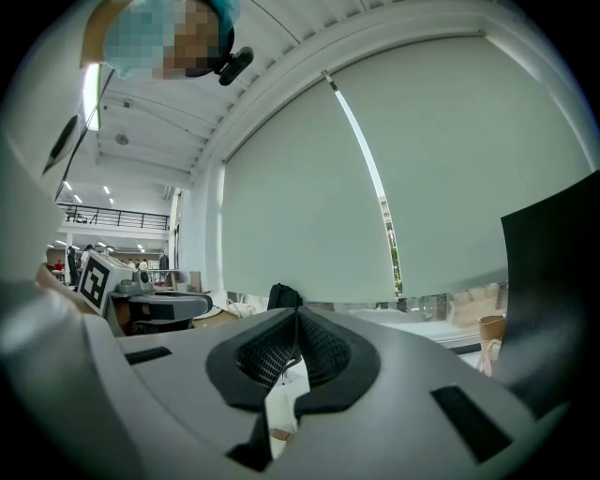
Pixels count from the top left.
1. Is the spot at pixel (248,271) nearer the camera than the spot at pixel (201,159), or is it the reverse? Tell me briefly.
Pretty sure it's the spot at pixel (248,271).
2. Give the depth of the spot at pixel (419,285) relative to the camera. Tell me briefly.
About 0.51 m from the camera.
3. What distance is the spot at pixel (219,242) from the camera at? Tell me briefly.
1.64 m.
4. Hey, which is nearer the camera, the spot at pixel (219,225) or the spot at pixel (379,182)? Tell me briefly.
That's the spot at pixel (379,182).
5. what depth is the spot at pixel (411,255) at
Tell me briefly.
Estimated at 0.54 m.
